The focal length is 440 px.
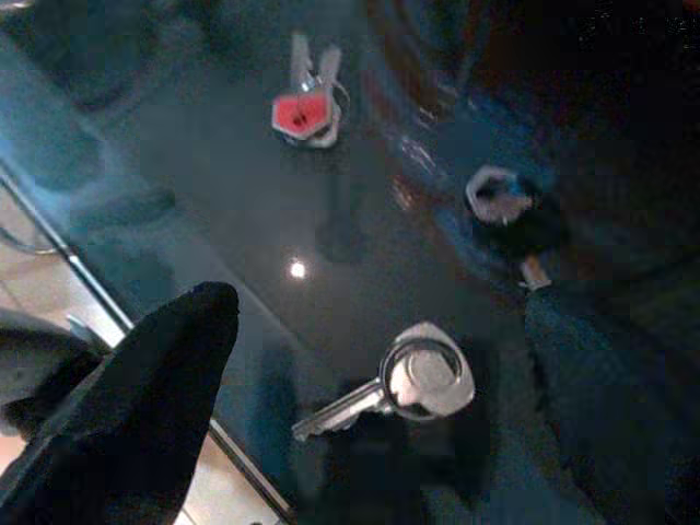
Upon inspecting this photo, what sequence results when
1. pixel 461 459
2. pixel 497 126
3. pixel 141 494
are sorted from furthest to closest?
pixel 497 126, pixel 461 459, pixel 141 494

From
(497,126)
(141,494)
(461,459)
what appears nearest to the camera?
(141,494)

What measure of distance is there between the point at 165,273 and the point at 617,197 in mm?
163

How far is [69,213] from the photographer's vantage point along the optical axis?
17.8cm

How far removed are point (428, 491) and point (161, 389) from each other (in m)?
0.092

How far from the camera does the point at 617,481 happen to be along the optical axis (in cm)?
6.9

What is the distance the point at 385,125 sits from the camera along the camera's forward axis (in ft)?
0.555

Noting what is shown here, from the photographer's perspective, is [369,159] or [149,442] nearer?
[149,442]

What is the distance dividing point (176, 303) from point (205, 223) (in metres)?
0.086

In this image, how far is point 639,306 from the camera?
13.8cm

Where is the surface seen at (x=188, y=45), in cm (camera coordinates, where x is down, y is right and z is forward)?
(-9.5, -7.2, 19.6)

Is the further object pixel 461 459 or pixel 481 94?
pixel 481 94

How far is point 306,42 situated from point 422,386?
0.475 ft

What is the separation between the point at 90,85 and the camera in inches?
7.76

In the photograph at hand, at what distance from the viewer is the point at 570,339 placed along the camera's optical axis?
0.270 feet

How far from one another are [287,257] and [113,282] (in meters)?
0.067

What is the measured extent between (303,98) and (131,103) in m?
0.082

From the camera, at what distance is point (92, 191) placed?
0.180 meters

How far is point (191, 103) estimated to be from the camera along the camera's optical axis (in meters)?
0.185

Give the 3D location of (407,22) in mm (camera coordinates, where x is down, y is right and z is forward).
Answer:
(-99, 25, 185)

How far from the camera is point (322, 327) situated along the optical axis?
0.485 feet

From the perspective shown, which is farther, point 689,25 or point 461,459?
point 689,25

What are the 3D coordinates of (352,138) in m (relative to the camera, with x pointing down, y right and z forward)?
(-0.045, 0.002, 0.168)
